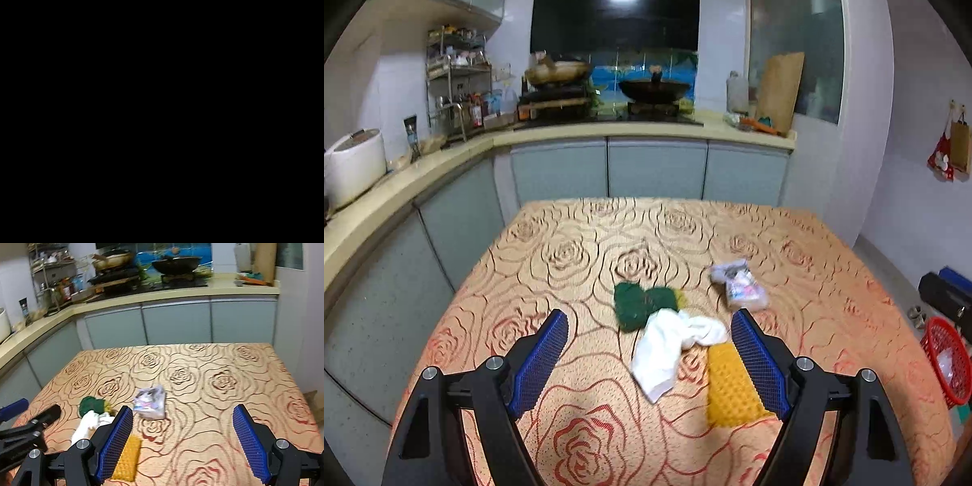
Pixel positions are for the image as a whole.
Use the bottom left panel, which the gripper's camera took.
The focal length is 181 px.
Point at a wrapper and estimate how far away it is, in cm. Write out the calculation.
Pixel: (151, 401)
Opposite edges: (133, 402), (165, 402)
Size in pixels = 165 - 133 = 32 px
Actual size ≈ 5.8 cm
Depth = focal length × actual size / size in pixels = 181 × 5.8 / 32 = 32.8 cm
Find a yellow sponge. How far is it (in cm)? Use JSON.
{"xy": [127, 457], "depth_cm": 22.1}
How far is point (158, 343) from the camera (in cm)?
101.3
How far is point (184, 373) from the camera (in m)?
0.419
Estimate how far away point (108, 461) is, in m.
0.072
